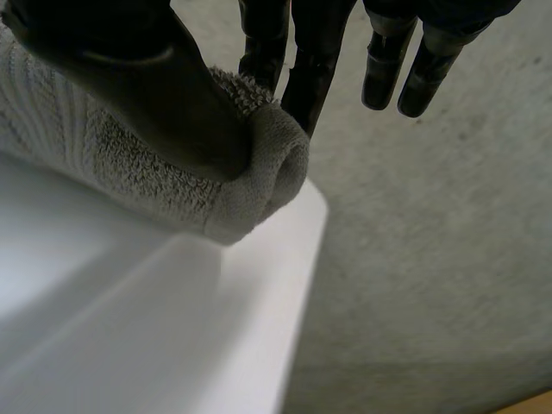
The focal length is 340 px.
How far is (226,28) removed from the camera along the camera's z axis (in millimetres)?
582

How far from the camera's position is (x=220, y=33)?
58.7cm
